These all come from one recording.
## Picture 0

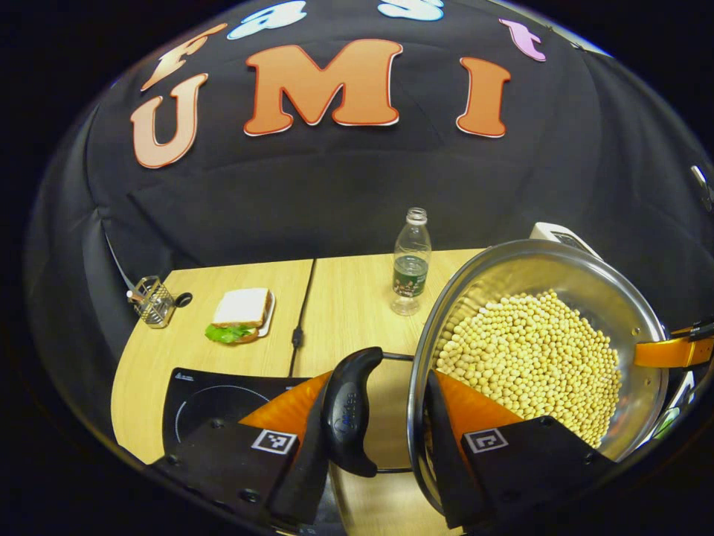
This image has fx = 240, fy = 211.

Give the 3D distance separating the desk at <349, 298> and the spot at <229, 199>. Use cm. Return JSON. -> {"answer_cm": 41.8}
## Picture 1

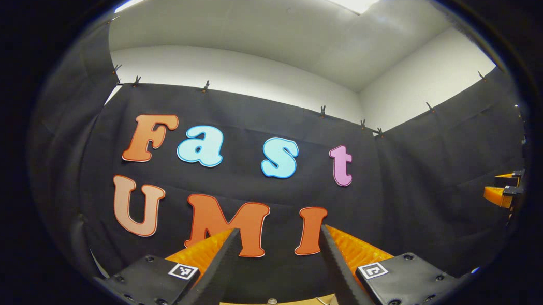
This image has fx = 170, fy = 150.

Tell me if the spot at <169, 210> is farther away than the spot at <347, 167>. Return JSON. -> {"answer": false}
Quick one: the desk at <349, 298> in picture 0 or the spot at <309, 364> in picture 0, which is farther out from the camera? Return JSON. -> {"answer": "desk at <349, 298> in picture 0"}
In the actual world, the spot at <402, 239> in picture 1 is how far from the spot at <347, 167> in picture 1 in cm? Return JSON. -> {"answer_cm": 51.3}
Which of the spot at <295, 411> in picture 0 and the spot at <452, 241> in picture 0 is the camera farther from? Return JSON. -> {"answer": "spot at <452, 241> in picture 0"}
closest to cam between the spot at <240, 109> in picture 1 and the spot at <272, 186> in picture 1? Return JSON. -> {"answer": "spot at <272, 186> in picture 1"}
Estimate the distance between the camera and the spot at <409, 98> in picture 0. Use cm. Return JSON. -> {"answer_cm": 36.8}
